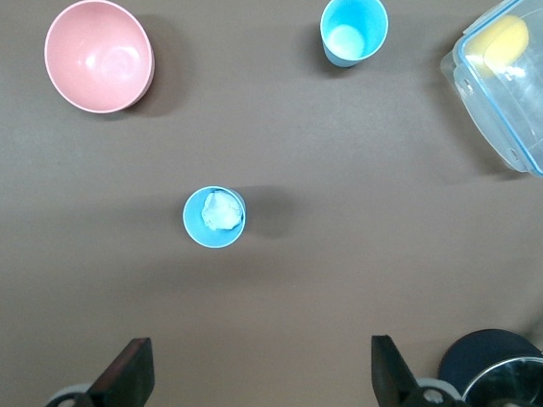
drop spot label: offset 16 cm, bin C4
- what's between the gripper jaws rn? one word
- Nothing
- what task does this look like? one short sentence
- It looks like a tabletop pick-and-place setup with dishes and containers, though the exact goal isn't clear.
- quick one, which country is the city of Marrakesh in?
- Morocco
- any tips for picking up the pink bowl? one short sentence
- Grip it gently by the rim and keep it level.
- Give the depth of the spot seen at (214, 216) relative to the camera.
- About 52.6 cm from the camera.
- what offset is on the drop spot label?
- 16 cm
